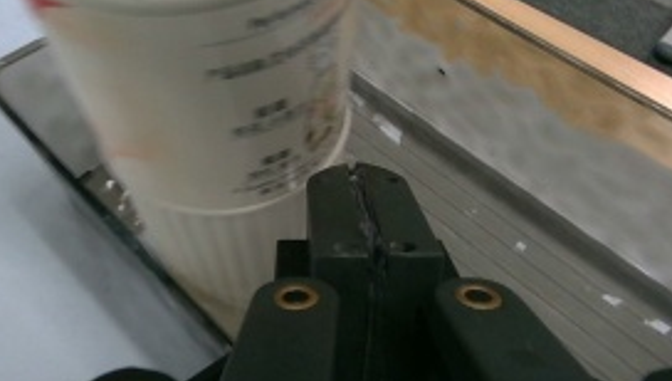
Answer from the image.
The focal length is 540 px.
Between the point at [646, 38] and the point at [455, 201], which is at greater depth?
the point at [646, 38]
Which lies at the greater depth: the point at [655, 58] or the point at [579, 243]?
the point at [655, 58]
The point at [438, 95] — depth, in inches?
about 10.0 inches
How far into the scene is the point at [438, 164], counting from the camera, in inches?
about 10.1 inches
